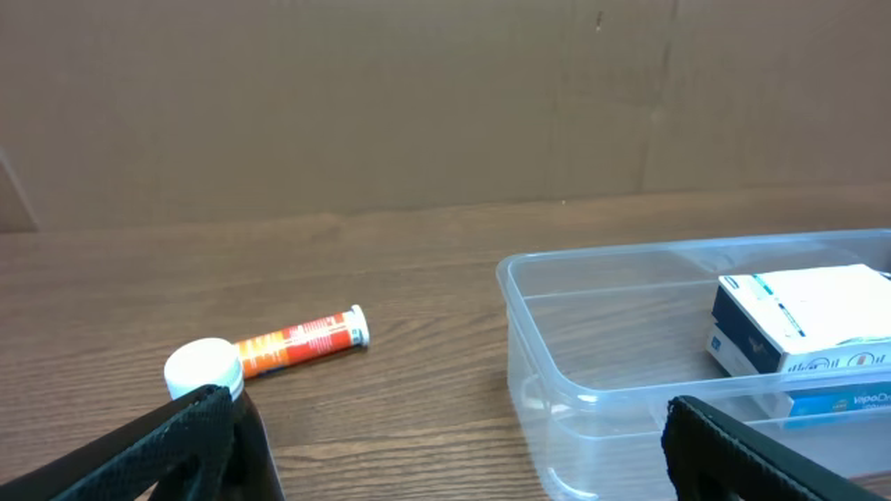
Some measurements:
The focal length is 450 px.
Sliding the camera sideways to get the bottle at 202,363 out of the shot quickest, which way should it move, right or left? right
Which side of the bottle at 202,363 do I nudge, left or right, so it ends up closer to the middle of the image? left
